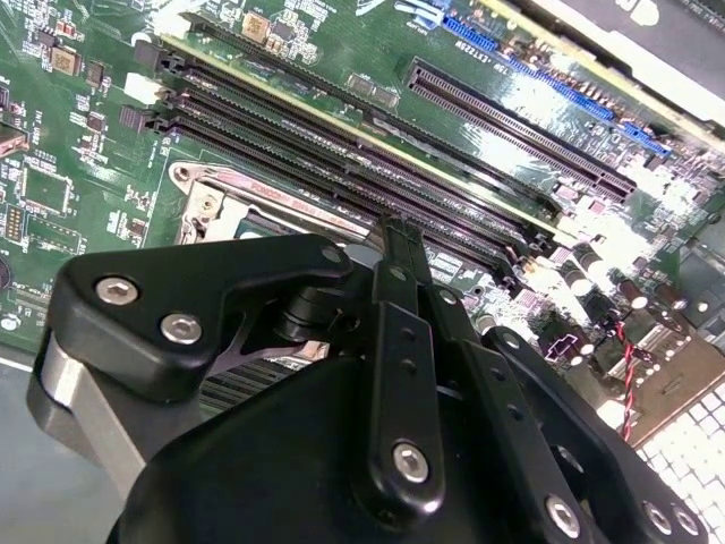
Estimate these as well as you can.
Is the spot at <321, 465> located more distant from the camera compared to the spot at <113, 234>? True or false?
False
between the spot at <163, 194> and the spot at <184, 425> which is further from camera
The spot at <163, 194>
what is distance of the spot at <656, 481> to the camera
9.0 cm
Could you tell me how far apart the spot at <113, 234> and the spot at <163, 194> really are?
2.9 cm
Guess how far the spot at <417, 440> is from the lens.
6.9 cm
